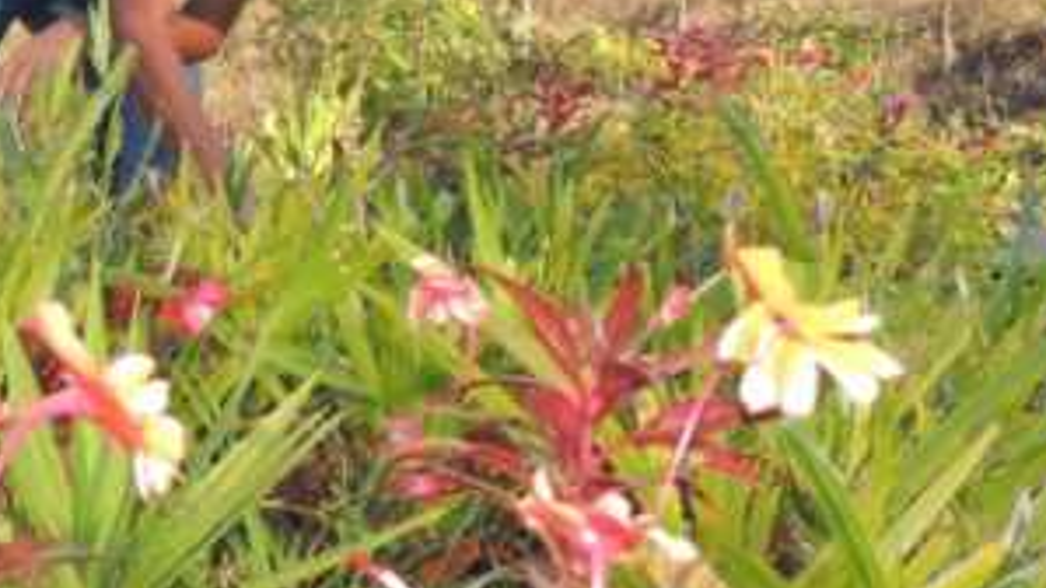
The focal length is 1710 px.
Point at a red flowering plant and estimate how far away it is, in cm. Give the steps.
Location: (564, 393)
Edge pixels: (400, 421), (746, 414)
Size in pixels = √((746 - 400)² + (421 - 414)²) = 346 px
Actual size ≈ 18.6 cm
Distance = focal length × actual size / size in pixels = 1710 × 18.6 / 346 = 91.9 cm
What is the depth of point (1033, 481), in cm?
117.3
